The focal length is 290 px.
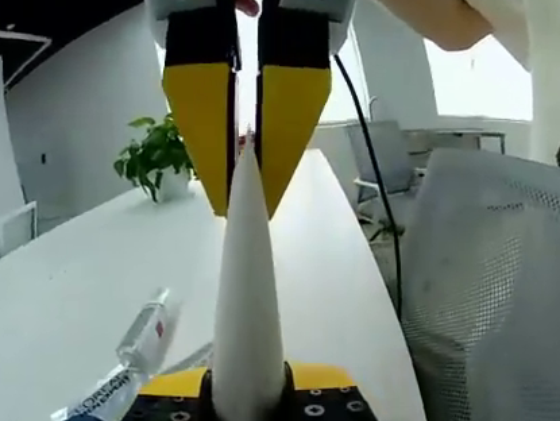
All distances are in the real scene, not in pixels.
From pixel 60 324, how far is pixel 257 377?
15.18 inches

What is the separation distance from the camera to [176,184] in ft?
3.308

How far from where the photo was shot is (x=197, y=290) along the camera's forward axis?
364 millimetres

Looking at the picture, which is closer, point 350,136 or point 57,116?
point 350,136

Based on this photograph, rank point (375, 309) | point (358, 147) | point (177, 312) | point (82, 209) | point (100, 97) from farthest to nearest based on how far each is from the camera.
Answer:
1. point (82, 209)
2. point (100, 97)
3. point (358, 147)
4. point (177, 312)
5. point (375, 309)

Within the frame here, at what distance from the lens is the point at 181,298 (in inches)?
13.63

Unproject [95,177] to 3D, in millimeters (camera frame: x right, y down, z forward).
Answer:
(-1918, -386, 2531)

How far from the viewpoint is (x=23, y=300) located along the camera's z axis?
1.186 ft

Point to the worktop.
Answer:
(10,355)

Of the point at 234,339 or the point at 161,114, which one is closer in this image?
the point at 234,339

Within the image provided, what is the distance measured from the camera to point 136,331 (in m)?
0.236

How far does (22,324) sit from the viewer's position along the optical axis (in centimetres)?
28.4

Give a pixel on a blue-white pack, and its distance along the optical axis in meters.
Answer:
[97, 402], 0.169 meters

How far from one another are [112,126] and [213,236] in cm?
254.1

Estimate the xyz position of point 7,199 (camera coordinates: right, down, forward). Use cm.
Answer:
(-261.1, -18.4, 181.6)

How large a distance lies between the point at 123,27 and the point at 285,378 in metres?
3.203

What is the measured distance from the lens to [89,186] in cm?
255.7

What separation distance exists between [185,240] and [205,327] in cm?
30.9

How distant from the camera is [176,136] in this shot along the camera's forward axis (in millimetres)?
967
